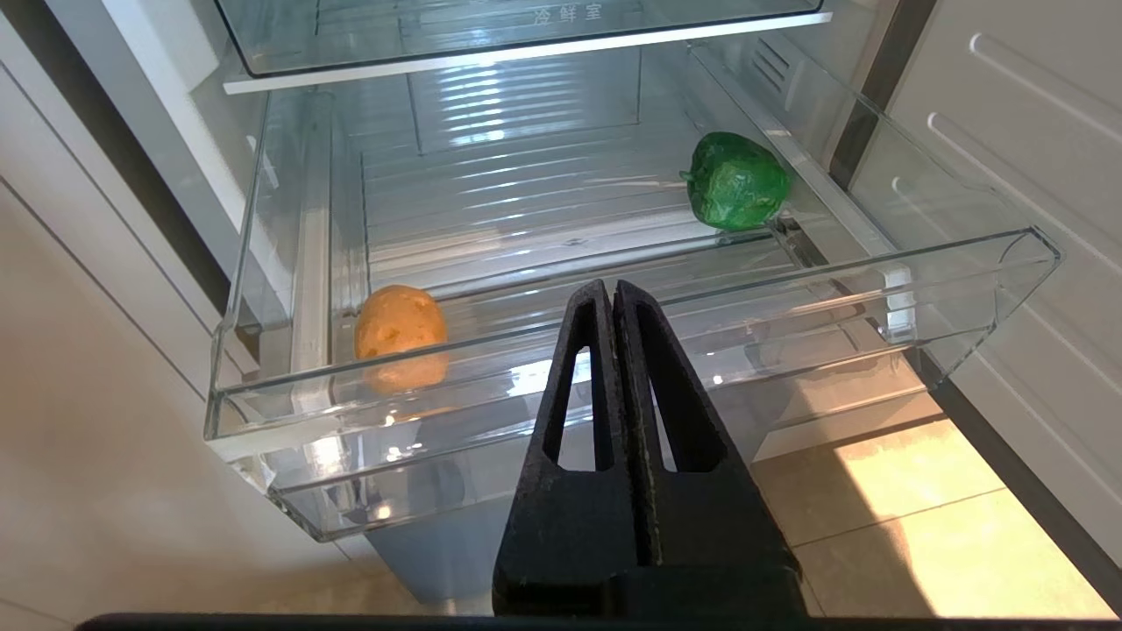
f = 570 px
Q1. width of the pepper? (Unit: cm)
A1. 8.5 cm.

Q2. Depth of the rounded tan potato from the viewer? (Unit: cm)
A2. 36.2 cm.

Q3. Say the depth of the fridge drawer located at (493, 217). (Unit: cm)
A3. 53.1 cm.

